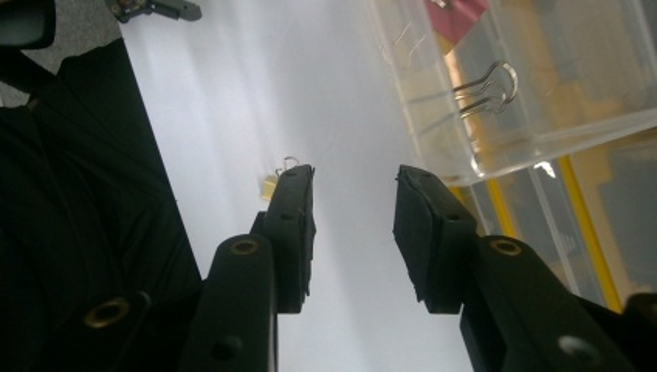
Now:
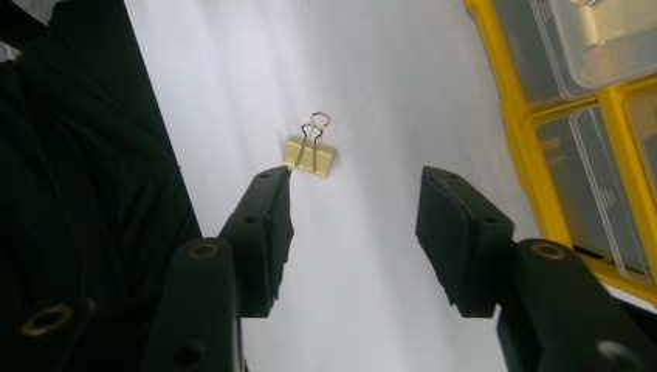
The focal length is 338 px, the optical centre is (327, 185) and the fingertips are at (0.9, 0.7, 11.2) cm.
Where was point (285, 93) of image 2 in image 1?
[263, 141]
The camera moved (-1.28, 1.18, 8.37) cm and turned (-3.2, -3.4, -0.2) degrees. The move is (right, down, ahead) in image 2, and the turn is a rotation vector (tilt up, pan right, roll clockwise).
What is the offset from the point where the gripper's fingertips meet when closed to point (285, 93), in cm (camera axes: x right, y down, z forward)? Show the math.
Match in image 1: (263, 141)
Lens distortion: small
Without the rotation = (263, 141) rotated by (3.2, 3.4, 0.2) degrees = (283, 122)
Shift in y = 122 − 93 = 29 px
Pixels from centre = 122 − 185 = -63 px
Depth = (focal length × move down − pixels from centre × move ahead) ÷ shift = (338 × 1.18 − (-63) × 8.37) ÷ 29 = (398.84 − (-527.31)) ÷ 29 = 926.15 ÷ 29 = 31.9 cm
Right of the camera = (x − centre x) × depth ÷ focal length = (285 − 327) × 31.9 ÷ 338 = -4.0 cm
Down from the camera = (y − centre y) × depth ÷ focal length = (93 − 185) × 31.9 ÷ 338 = -8.7 cm
Offset = (right, down, depth) − fingertips = (-4.0, -8.7, 31.9) − (0.9, 0.7, 11.2) = (-4.9, -9.4, 20.7) cm
If I closed now, would that point be between the fingertips? no
